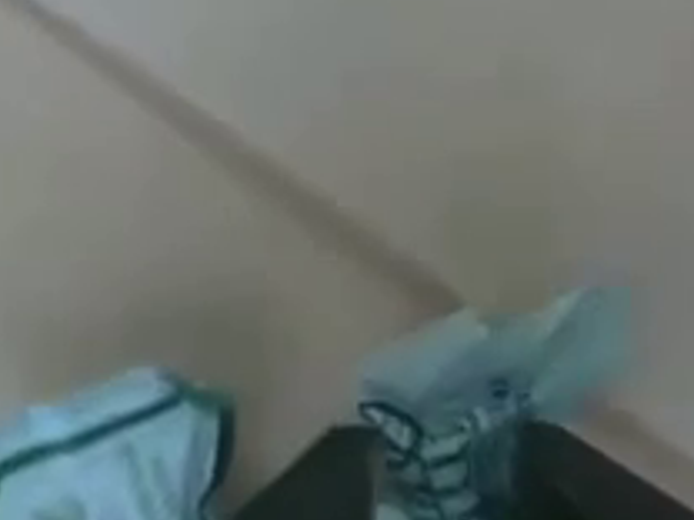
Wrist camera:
Q: How distant is the pale green Stevia packet located at x=445, y=505 from pixel x=161, y=411 in millimeters?
A: Close to 30 mm.
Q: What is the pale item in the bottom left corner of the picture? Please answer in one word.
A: Packet
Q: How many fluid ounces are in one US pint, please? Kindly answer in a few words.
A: 16 fluid ounces
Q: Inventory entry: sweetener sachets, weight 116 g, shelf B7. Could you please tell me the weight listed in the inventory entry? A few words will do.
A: 116 g
Q: Quick one: depth of pixel x=418, y=331 in millimeters?
A: Around 113 mm.
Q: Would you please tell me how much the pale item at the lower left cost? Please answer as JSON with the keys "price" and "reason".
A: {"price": null, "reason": "The price can't be told from the photo."}
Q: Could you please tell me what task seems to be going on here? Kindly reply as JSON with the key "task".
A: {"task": "picking up a small pale green packet with a gripper"}
Q: What is the Euclidean distance between pixel x=95, y=468 and pixel x=318, y=355 in millimeters?
A: Approximately 26 mm.
